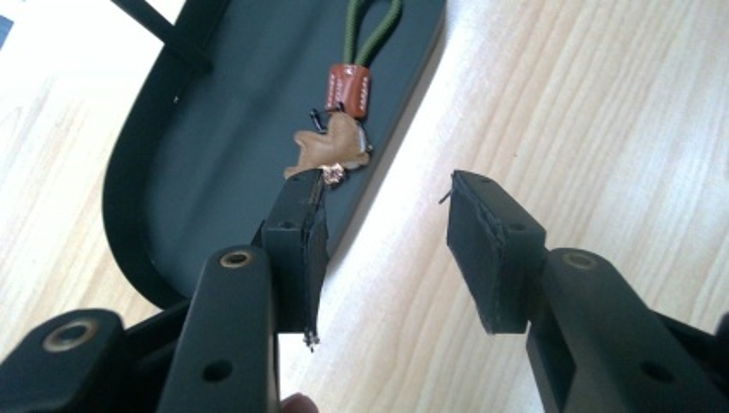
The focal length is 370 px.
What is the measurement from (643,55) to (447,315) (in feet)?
0.639

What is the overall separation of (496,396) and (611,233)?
11.7 cm

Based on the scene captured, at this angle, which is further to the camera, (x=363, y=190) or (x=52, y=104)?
(x=52, y=104)

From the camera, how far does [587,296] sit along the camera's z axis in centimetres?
6.4

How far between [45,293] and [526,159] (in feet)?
1.130

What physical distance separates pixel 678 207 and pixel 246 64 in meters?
0.285

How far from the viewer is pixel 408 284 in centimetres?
23.1

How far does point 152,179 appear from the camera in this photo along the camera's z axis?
26.4 centimetres

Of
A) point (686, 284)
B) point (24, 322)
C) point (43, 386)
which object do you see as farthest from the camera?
point (24, 322)

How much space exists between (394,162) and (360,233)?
0.050 metres

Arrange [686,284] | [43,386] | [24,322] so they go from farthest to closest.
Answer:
[24,322]
[686,284]
[43,386]

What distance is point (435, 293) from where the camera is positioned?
22.8 cm

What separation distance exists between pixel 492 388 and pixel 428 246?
9.1cm

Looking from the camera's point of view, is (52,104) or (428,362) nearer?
(428,362)

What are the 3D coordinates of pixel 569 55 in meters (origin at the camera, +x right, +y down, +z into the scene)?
(0.126, -0.093, 0.227)

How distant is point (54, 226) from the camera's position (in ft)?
0.892

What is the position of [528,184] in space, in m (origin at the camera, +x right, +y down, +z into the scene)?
(0.099, -0.013, 0.225)

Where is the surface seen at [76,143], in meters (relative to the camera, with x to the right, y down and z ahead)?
(-0.215, -0.047, 0.276)

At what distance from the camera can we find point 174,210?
0.851 ft

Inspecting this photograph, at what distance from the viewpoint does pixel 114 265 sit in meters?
0.263

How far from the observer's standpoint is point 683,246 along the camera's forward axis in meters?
0.210

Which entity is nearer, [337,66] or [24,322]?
[337,66]

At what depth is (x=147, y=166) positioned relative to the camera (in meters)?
0.260
